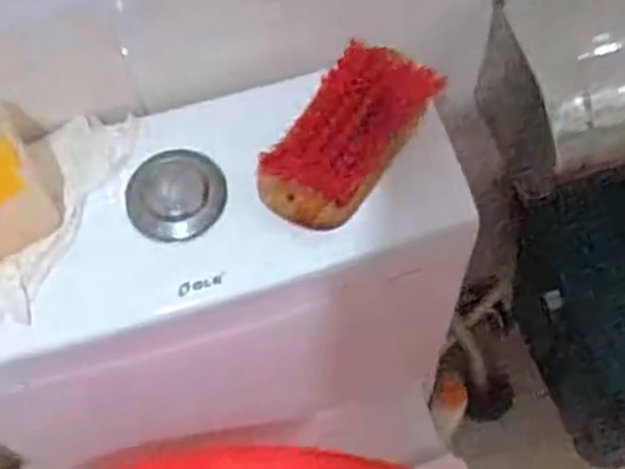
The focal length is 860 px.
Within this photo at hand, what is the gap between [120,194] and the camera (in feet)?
1.68

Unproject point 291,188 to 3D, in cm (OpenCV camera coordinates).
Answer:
(-1.2, -2.6, 49.0)

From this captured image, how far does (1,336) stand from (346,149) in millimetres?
217

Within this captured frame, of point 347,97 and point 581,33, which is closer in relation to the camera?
point 347,97

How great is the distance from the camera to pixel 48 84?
0.53m

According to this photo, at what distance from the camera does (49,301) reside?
19.27 inches

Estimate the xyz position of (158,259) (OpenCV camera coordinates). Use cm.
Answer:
(-8.9, 1.4, 50.3)

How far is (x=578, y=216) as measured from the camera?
811mm

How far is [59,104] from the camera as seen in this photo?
53.0 centimetres

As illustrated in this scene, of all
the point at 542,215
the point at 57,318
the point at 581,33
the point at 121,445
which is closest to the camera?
the point at 57,318

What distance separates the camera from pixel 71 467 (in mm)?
695

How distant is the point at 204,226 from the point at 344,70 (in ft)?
0.40

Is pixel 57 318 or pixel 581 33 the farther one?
pixel 581 33

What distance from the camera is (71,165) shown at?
51.7 centimetres

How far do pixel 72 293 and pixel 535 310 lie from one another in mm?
537

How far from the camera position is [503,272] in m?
1.02

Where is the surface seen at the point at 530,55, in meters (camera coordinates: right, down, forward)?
(0.139, -0.114, 0.544)

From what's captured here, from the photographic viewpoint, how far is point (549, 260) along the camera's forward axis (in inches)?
33.45

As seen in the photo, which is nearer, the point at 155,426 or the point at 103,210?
the point at 103,210

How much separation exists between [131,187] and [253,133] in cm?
8.0

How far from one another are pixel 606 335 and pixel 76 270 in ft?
1.74

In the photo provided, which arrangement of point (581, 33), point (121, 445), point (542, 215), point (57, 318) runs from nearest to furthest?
point (57, 318) < point (581, 33) < point (121, 445) < point (542, 215)
